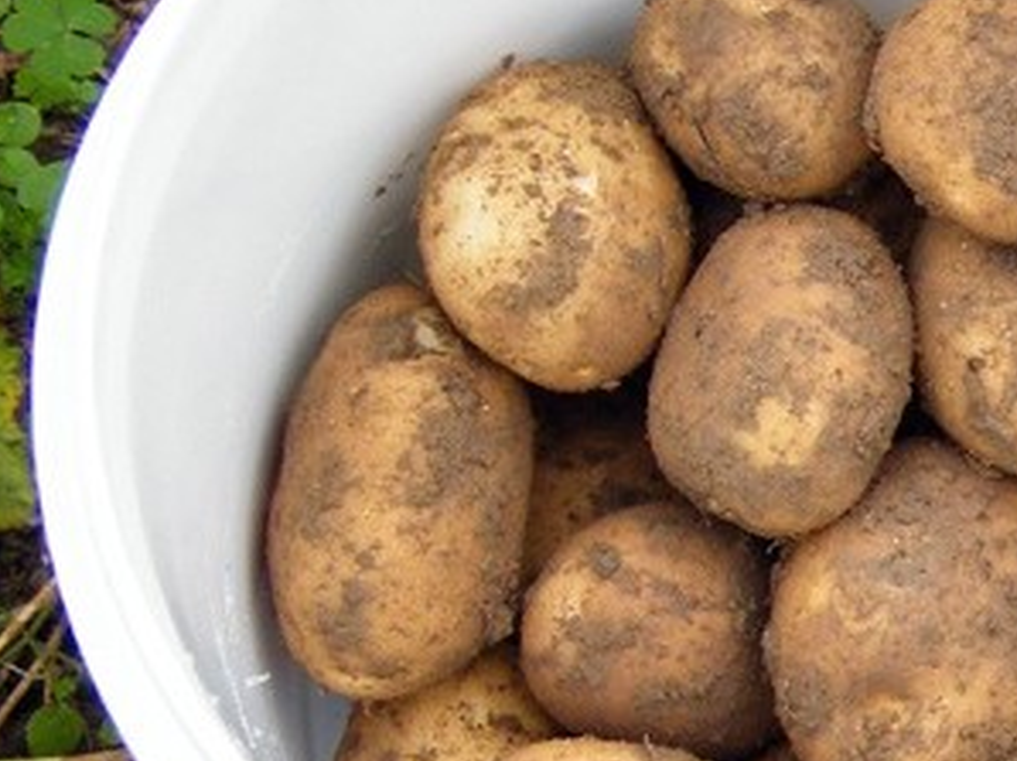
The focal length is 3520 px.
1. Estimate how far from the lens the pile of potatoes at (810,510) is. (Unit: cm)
Roughly 73.9 centimetres.
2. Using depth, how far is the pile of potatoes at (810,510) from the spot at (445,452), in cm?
My estimate is 7.8 centimetres.
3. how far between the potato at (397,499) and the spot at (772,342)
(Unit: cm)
8.5 centimetres or so.
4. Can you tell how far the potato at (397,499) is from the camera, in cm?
The depth is 73.5 centimetres.
